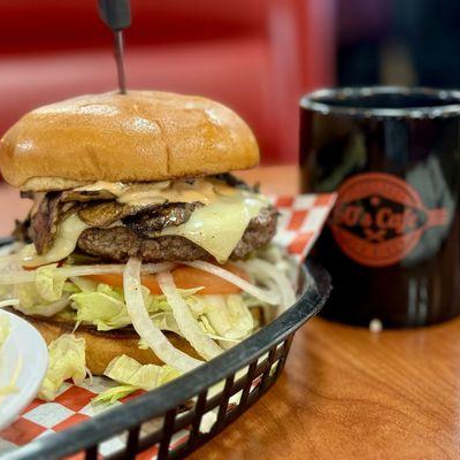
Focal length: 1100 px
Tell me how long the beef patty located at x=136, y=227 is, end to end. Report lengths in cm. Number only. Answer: 10.2
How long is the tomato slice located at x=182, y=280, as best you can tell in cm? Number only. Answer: 6.5
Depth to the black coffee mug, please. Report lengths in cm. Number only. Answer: 46.1
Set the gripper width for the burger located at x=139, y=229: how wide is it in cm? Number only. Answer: 11.6
